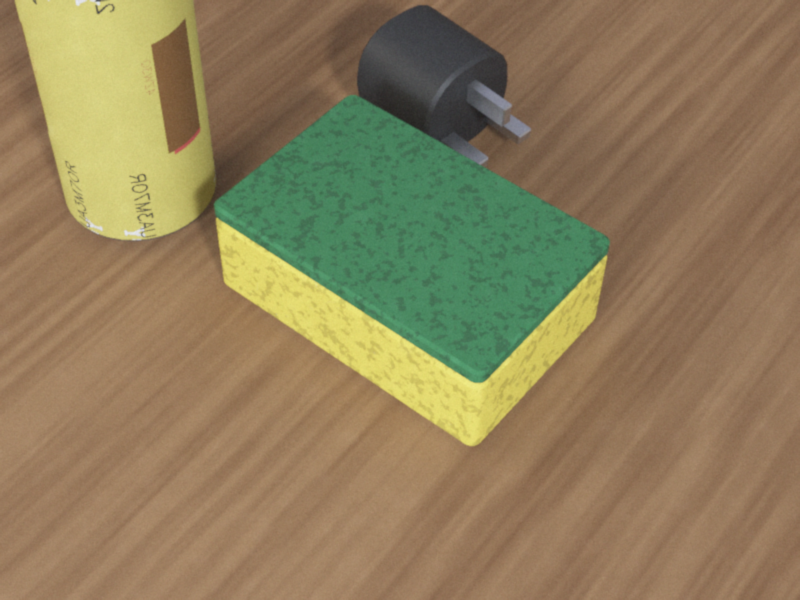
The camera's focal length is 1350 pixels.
Question: Estimate the camera's range to the charger near (438, 80). Report lengths in centimetres. Roughly is fine. Answer in JSON.
Answer: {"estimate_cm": 47}

Question: What's the distance from my viewpoint to the sponge near (412, 264) (centimetres)? Roughly is fine. Answer in JSON.
Answer: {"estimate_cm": 41}

Question: If I'm looking through this camera, how far away is the spot at pixel (380, 150) (centimetres)? Roughly is fine. Answer in JSON.
Answer: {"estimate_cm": 44}

Question: Let me know whether the spot at pixel (416, 22) is farther from the camera than 30 cm. Answer in JSON.
Answer: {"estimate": true}

